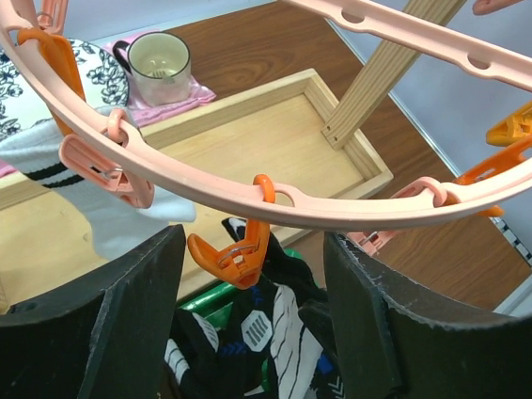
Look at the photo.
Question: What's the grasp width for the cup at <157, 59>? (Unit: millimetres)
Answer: 86 millimetres.

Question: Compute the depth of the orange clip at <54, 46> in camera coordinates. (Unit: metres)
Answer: 0.13 metres.

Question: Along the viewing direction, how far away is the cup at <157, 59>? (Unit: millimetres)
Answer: 573 millimetres.

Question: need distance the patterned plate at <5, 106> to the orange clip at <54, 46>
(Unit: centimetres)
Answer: 51 centimetres.

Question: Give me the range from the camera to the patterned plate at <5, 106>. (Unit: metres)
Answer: 0.53 metres.

